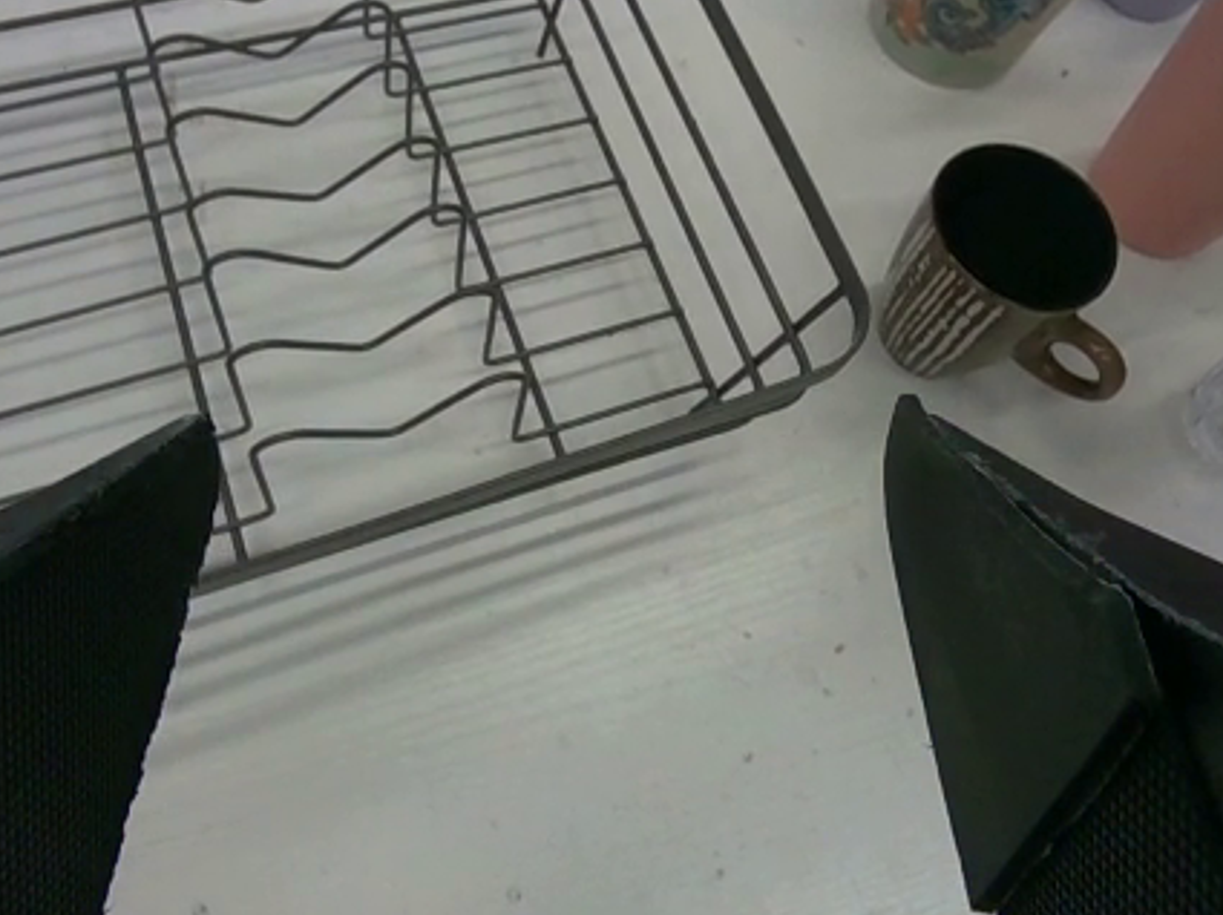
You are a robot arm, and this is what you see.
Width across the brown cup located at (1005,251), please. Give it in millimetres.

Looks like 71 millimetres.

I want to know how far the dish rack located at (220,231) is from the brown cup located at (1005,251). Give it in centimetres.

The distance is about 29.9 centimetres.

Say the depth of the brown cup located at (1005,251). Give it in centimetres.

Roughly 42.2 centimetres from the viewpoint.

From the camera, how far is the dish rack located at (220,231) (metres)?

Its depth is about 0.431 metres.

